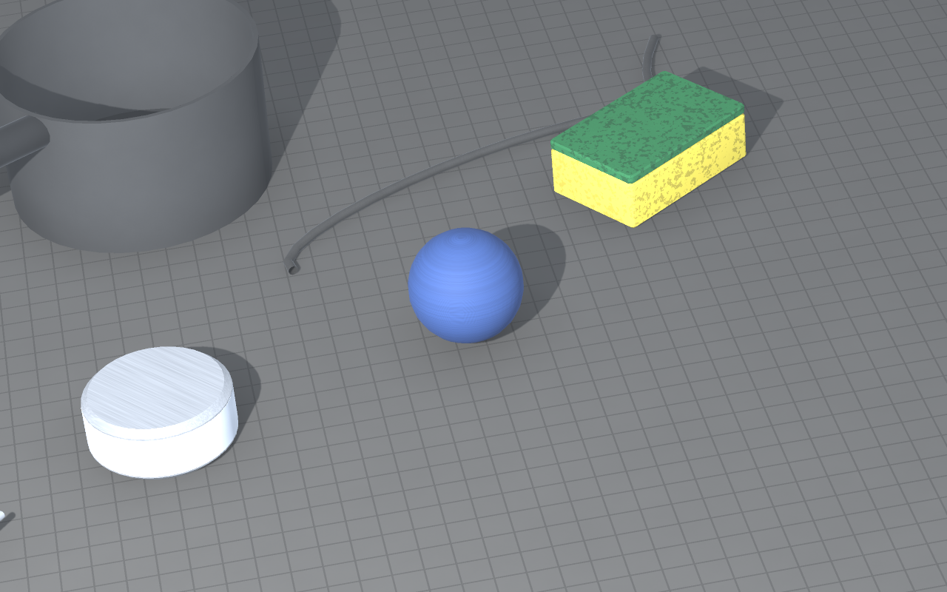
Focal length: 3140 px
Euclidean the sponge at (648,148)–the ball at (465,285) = 0.2 m
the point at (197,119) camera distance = 1.9 m
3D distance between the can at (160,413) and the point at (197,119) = 0.2 m
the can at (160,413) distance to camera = 1.7 m
